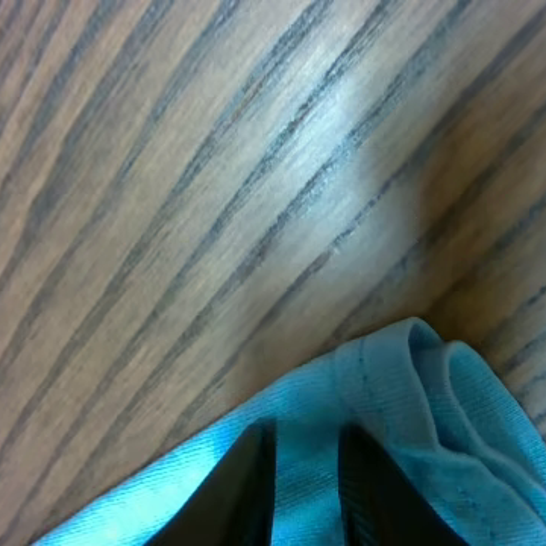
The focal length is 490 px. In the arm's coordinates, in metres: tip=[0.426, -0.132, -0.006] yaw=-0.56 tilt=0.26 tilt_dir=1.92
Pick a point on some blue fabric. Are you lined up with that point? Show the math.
Blue fabric: pixel (399, 381)
Where the gripper would land: (305, 449)
Offset right in the image ≈ 0.018 m
Offset up in the image ≈ 0.017 m
Image right, in the arm's axes = (cos(yaw), sin(yaw)) = (cos(-0.56), sin(-0.56)) = (0.847, -0.531)
Image up, in the arm's axes = (-sin(yaw), cos(yaw)) = (0.531, 0.847)
Move = offset right × image right + offset up × image up = 0.018 × (0.847, -0.531) + 0.017 × (0.531, 0.847) = (0.024, 0.005) m
New position = tip + move = (0.426, -0.132) + (0.024, 0.005) = (0.450, -0.127) m
Distance to move = √(0.024² + 0.005²) = 0.025 m
Lined up (within 0.02 m)? 0.025 ≥ 0.02, so no
